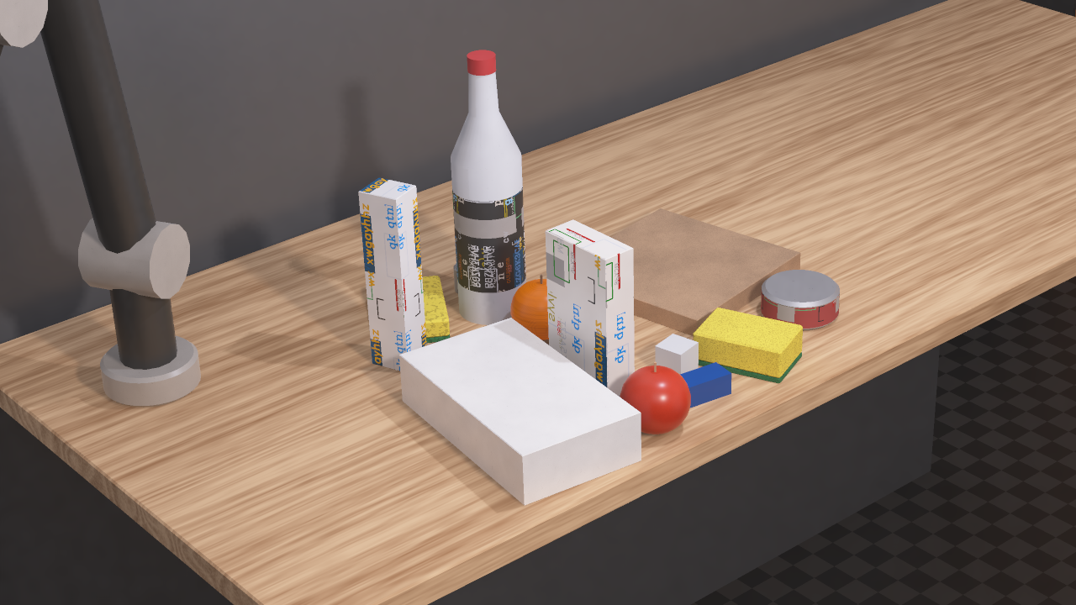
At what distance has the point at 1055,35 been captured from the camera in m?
2.91

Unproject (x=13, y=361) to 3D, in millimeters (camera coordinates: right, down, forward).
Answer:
(-566, 64, 2143)

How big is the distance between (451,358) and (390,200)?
17.1 centimetres

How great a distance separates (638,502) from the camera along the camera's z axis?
305.4 cm

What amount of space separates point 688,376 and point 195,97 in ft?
2.22

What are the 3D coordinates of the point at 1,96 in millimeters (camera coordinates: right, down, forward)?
(-572, -220, 2116)

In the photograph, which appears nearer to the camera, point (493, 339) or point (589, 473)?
point (589, 473)

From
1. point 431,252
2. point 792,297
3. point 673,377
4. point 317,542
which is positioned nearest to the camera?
point 317,542

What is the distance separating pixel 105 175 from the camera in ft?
6.31

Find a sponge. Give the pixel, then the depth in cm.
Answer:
(749, 344), 204.9 cm

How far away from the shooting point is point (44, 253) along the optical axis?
7.277 ft

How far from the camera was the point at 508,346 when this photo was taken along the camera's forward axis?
2024 mm

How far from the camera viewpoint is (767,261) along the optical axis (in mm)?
2248

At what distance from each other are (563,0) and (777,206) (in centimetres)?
41.3

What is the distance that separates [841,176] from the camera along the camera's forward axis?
249.8 centimetres

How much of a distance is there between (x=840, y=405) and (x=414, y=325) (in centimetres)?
138.8

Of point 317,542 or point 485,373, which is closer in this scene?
point 317,542

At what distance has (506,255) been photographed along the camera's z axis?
2147 mm
